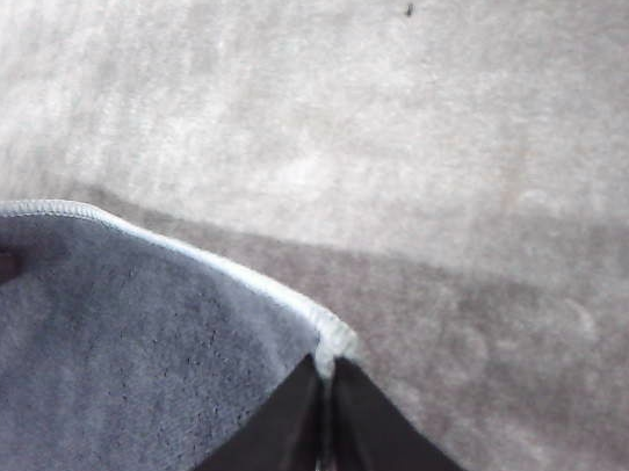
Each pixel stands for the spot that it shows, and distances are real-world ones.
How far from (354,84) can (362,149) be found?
0.023 meters

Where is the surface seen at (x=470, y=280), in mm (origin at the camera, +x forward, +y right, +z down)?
(130, 39, 11)

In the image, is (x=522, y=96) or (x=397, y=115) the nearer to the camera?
(x=522, y=96)

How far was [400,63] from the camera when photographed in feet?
0.514

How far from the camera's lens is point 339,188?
0.528ft

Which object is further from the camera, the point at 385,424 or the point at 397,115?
the point at 397,115

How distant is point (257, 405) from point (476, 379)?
0.071m

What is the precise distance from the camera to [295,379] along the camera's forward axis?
4.25 inches

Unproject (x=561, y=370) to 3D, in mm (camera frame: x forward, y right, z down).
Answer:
(114, 54, 30)

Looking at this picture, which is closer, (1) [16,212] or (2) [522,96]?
(2) [522,96]

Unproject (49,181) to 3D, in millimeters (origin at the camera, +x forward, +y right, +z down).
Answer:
(277, -137, -28)

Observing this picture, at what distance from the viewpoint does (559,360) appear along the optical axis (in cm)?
11.5

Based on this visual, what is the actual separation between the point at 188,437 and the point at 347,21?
148 millimetres

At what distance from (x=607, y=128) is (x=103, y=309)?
188mm

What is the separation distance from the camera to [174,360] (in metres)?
0.188

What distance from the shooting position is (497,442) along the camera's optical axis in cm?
11.9

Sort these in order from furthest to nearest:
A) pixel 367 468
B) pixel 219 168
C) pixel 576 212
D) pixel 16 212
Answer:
pixel 16 212, pixel 219 168, pixel 576 212, pixel 367 468

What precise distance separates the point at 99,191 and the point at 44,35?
5.37 inches

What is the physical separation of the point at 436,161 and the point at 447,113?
0.045 feet

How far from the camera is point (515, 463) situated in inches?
4.55

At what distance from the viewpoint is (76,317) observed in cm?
22.5

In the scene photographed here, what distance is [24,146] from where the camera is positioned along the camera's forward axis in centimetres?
30.3

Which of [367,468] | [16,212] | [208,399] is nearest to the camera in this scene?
[367,468]
